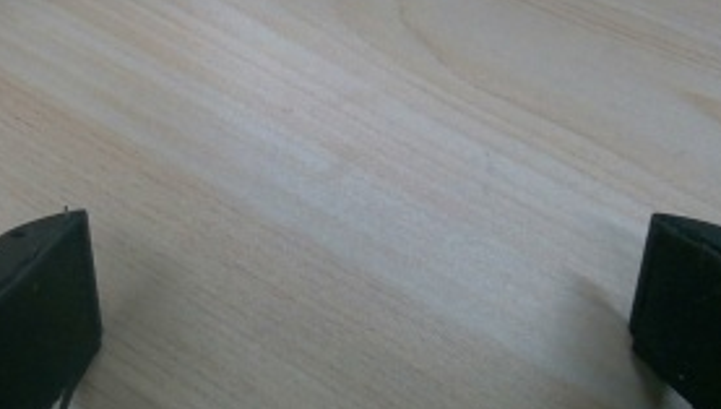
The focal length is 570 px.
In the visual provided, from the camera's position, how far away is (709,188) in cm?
11.5

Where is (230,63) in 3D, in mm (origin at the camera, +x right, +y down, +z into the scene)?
(-28, -31, 121)

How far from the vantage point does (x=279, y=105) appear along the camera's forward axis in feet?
0.383

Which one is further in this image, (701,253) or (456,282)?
(456,282)

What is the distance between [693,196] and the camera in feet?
0.375

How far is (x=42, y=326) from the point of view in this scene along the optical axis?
2.55 inches

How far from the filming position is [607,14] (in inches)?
5.31

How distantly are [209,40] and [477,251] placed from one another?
73 mm

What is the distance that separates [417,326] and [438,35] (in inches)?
2.63

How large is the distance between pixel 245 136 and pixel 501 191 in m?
0.051

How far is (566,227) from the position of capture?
0.109m

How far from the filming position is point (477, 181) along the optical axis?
0.369ft

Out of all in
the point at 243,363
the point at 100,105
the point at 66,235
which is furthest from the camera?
the point at 100,105

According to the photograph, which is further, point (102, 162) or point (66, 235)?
point (102, 162)

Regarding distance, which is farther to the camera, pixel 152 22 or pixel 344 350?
pixel 152 22

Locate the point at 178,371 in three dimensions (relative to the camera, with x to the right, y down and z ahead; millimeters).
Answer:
(-30, 28, 92)

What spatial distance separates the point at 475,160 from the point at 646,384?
0.049m

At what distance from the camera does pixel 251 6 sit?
129mm

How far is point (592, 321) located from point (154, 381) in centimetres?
7.5

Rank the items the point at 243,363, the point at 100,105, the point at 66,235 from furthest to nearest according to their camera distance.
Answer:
1. the point at 100,105
2. the point at 243,363
3. the point at 66,235

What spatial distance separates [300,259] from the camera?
10.2 cm

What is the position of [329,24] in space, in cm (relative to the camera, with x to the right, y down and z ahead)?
(-0.7, -4.1, 12.8)

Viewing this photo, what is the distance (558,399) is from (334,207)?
0.164ft
